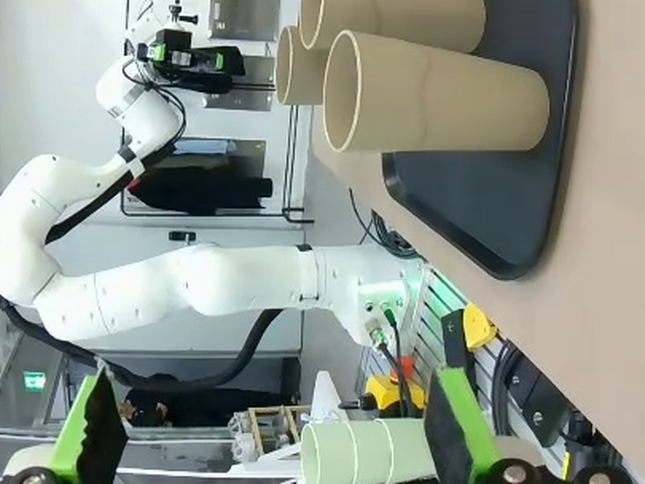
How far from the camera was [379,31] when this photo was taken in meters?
0.467

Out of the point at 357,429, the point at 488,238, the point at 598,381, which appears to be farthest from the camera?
the point at 357,429

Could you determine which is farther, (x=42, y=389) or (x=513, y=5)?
(x=42, y=389)

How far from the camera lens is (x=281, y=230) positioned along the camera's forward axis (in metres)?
4.471

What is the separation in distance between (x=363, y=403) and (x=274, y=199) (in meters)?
3.565

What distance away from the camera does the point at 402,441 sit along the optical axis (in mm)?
673

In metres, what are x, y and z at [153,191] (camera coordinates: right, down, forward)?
(-1.246, -0.370, 4.136)

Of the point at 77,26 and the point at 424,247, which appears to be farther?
the point at 77,26

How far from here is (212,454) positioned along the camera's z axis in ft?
11.863

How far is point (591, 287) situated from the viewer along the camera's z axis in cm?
36.6

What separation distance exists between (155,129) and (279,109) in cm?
330.5

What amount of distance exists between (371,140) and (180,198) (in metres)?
3.960

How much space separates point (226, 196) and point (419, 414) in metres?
3.503

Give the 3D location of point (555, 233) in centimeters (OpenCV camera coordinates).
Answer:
(17.4, -0.6, 40.9)

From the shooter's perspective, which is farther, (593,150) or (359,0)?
(359,0)

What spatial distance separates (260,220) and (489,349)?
3746 mm

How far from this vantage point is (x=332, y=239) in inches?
152.75

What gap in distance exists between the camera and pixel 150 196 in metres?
4.140

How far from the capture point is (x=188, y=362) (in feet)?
14.975

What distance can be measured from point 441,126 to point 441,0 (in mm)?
157

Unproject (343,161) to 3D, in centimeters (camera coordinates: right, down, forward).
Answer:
(3.4, -12.9, 92.2)

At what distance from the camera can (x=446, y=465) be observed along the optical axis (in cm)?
11.9

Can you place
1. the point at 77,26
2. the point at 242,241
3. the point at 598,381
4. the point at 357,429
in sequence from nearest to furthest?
the point at 598,381 < the point at 357,429 < the point at 77,26 < the point at 242,241
